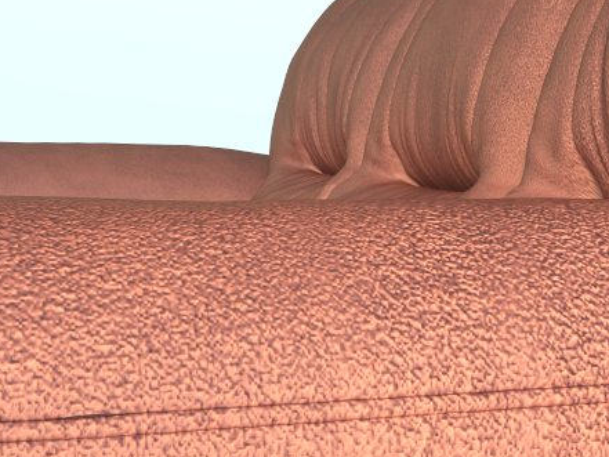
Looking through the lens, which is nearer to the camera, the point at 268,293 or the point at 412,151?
the point at 268,293

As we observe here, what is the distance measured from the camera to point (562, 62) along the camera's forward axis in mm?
1172

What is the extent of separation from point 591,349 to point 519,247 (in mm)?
44

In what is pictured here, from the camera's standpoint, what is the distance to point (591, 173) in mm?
1148

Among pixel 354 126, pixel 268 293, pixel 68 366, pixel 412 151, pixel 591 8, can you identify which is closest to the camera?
pixel 68 366

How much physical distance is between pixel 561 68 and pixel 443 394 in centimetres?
85

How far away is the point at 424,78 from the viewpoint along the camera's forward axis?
60.8 inches

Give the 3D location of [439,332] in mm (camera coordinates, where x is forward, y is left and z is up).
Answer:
(373, -42, -32)

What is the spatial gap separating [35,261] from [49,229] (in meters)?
0.02

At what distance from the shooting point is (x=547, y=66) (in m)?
1.26

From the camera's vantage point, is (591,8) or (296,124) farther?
(296,124)

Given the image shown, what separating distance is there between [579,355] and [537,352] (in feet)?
0.05

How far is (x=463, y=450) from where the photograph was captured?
37 centimetres

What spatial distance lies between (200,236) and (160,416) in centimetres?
7

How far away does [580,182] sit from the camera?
1155 millimetres

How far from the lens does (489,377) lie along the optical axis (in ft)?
1.22

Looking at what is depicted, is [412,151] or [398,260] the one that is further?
[412,151]

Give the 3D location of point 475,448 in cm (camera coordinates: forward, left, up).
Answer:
(37, -5, -7)

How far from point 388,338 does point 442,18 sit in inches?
47.8

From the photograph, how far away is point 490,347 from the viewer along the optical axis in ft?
1.23

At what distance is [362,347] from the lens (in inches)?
14.4

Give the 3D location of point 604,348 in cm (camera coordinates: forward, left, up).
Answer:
(38, -10, -4)

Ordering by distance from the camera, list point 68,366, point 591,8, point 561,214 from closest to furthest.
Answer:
point 68,366, point 561,214, point 591,8
